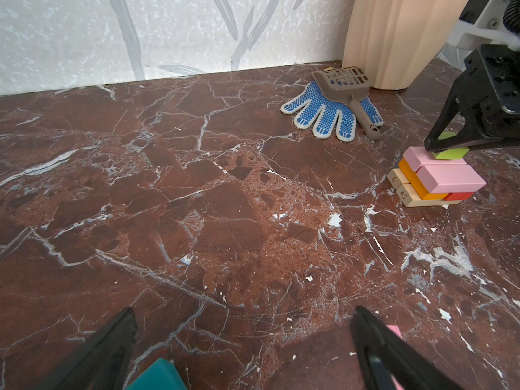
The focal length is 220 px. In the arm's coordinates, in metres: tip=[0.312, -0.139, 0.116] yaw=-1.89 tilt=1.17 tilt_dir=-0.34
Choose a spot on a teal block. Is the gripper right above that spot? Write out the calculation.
Teal block: pixel (158, 376)
Going straight down, the gripper lands at: (233, 354)
Gap right in the image ≈ -0.048 m
Gap up in the image ≈ -0.014 m
Image right, in the arm's axes = (cos(yaw), sin(yaw)) = (cos(-1.89), sin(-1.89)) = (-0.314, -0.949)
Image up, in the arm's axes = (-sin(yaw), cos(yaw)) = (0.949, -0.314)
Move = gap right × image right + gap up × image up = -0.048 × (-0.314, -0.949) + (-0.014) × (0.949, -0.314) = (0.002, 0.050) m
Target = tip + move = (0.312, -0.139) + (0.002, 0.050) = (0.314, -0.089) m
Length of the move = √(0.002² + 0.050²) = 0.050 m
Lined up (within 0.02 m)? 0.050 ≥ 0.02, so no
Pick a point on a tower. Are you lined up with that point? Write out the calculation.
Tower: pixel (438, 179)
Going straight down, the gripper lands at: (233, 354)
Gap right in the image ≈ 0.227 m
Gap up in the image ≈ 0.148 m
Image right, in the arm's axes = (cos(yaw), sin(yaw)) = (cos(-1.89), sin(-1.89)) = (-0.314, -0.949)
Image up, in the arm's axes = (-sin(yaw), cos(yaw)) = (0.949, -0.314)
Move = gap right × image right + gap up × image up = 0.227 × (-0.314, -0.949) + 0.148 × (0.949, -0.314) = (0.069, -0.262) m
Target = tip + move = (0.312, -0.139) + (0.069, -0.262) = (0.381, -0.401) m
Length of the move = √(0.069² + (-0.262)²) = 0.271 m
Lined up (within 0.02 m)? 0.271 ≥ 0.02, so no
